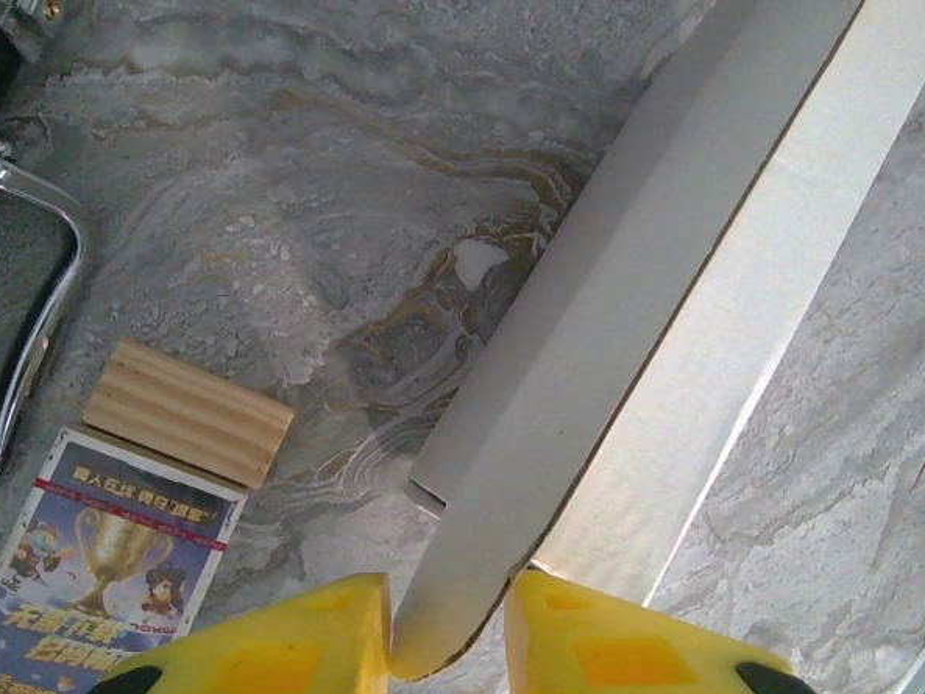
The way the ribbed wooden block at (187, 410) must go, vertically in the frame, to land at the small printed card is down.
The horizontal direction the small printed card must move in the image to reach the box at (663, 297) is right.
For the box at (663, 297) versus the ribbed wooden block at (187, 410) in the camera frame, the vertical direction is up.
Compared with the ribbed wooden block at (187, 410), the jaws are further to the right in the image.
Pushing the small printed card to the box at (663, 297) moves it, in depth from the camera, closer
